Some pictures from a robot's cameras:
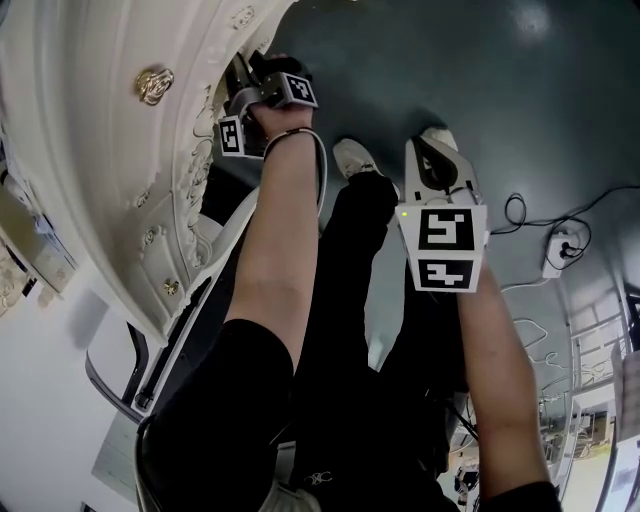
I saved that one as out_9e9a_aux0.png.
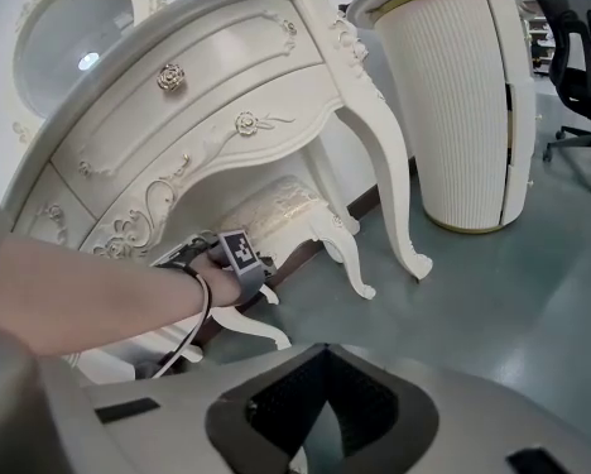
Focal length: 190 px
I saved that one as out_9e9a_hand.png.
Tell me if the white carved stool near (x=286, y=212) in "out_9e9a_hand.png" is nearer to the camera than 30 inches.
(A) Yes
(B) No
(A) Yes
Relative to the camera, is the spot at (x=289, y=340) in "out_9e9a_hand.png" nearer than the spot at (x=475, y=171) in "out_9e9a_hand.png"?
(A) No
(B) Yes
(A) No
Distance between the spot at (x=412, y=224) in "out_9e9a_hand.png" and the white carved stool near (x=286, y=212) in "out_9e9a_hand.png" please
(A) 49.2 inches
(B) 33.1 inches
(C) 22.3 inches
(C) 22.3 inches
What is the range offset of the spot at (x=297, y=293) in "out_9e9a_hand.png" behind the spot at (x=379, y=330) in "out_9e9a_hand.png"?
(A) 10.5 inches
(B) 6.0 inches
(A) 10.5 inches
